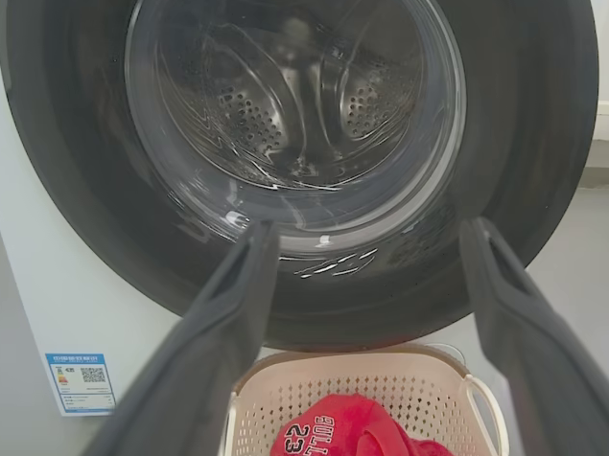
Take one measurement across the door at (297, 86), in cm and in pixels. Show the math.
Physical size ≈ 47.8 cm
Edge pixels: (5, 86), (597, 86)
Size in the image = 597 − 5 = 592 px
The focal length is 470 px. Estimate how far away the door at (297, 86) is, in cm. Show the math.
Distance = focal length × physical size ÷ size in the image = 470 × 47.8 ÷ 592 = 37.9 cm
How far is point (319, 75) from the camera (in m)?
0.490
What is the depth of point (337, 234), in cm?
51.2
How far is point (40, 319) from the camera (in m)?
0.527
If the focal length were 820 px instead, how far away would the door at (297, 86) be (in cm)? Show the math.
Distance = focal length × physical size ÷ size in the image = 820 × 47.8 ÷ 592 = 66.2 cm
